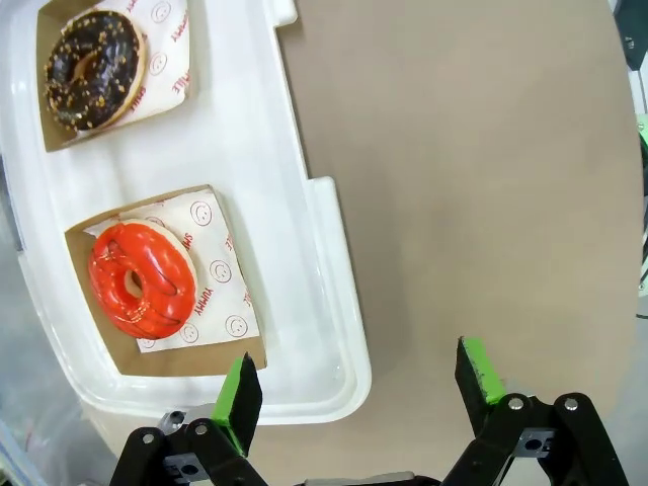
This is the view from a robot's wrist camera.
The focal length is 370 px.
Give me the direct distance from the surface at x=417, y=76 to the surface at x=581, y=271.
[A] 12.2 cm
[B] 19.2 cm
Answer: [B] 19.2 cm
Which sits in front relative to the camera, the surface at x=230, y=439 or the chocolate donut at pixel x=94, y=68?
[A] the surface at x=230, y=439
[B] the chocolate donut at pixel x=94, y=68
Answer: [A] the surface at x=230, y=439
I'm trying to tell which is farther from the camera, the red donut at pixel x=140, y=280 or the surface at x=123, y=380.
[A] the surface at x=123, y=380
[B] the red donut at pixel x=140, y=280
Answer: [A] the surface at x=123, y=380
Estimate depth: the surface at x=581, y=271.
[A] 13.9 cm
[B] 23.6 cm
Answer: [B] 23.6 cm
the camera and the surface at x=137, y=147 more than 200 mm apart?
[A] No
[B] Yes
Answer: [B] Yes
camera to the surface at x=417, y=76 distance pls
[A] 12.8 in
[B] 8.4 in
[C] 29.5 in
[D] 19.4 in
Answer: [B] 8.4 in
